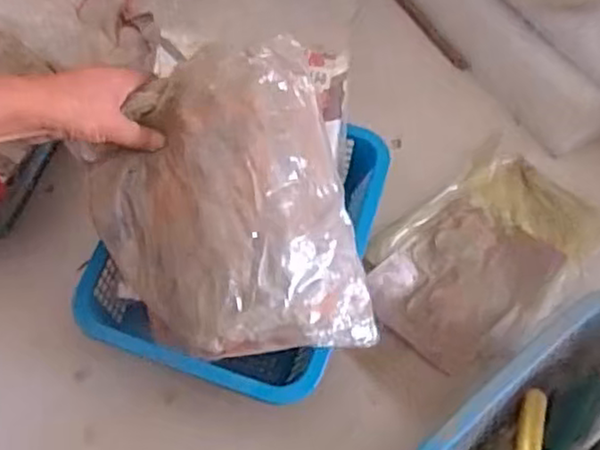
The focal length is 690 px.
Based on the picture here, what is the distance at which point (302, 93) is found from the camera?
22.35 inches

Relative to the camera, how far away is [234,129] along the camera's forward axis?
0.531 metres

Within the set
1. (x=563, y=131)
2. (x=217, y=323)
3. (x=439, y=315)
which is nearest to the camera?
(x=217, y=323)

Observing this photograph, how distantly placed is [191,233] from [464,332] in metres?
0.270

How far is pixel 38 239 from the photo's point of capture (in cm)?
68.7

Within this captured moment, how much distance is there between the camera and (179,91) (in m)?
0.539

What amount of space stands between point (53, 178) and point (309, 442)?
374 millimetres

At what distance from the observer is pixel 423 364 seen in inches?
24.18

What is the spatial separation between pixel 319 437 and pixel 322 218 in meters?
0.191

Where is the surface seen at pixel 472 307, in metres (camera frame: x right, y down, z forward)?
(0.156, 0.075, 0.650)

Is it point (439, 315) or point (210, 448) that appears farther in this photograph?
point (439, 315)

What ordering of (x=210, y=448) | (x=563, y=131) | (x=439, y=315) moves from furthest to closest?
(x=563, y=131) > (x=439, y=315) > (x=210, y=448)

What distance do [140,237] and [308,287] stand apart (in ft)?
0.469

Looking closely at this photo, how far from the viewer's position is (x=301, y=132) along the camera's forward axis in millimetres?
553

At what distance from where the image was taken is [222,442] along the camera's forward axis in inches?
23.08

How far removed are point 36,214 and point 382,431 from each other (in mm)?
406

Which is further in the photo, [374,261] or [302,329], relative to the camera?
[374,261]

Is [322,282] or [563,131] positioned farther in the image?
[563,131]

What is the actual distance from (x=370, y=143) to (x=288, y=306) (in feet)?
0.732

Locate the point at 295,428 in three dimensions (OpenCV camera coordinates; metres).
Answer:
(-0.005, 0.174, 0.597)

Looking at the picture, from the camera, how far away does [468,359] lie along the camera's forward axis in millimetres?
614

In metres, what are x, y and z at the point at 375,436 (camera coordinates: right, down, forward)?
(0.062, 0.176, 0.590)

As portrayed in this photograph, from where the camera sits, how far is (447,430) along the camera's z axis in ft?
1.709
